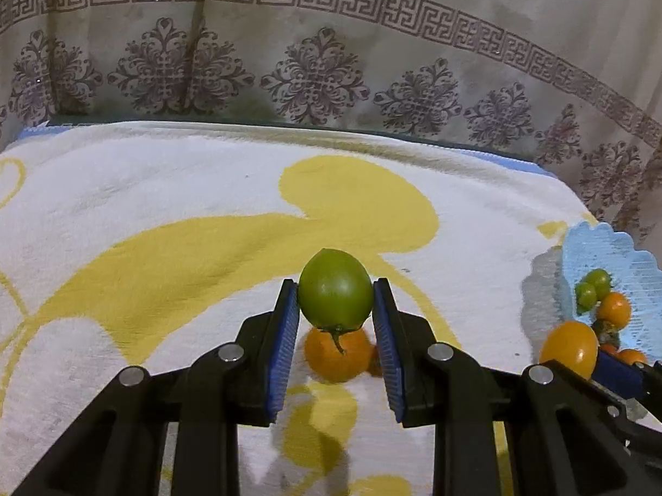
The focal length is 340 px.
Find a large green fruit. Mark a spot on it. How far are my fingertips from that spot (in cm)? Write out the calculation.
Where the fingertips would meet: pixel (334, 290), depth ≈ 13.1 cm
Large green fruit: pixel (334, 295), depth ≈ 11.1 cm
Forward = object depth - fingertip depth = 11.1 - 13.1 = -2.0 cm
Right of the fingertips ≈ 0.0 cm
Down from the fingertips ≈ -0.4 cm
Total distance = √(forward² + right² + down²) = √((-2.0)² + 0.0² + (-0.4)²) = 2.0 cm
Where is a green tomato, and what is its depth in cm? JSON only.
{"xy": [585, 292], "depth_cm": 24.4}
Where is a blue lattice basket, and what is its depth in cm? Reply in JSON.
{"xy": [615, 248], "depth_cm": 28.1}
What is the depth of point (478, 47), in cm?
39.4
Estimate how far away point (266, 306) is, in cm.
20.7
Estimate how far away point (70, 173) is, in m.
0.232
